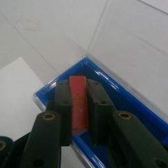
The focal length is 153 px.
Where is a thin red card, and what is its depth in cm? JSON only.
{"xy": [78, 101], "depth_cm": 9.4}
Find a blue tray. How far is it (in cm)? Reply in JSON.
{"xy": [129, 105], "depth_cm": 16.7}
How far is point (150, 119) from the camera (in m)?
0.16
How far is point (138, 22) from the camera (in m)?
0.25
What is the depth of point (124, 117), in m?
0.07
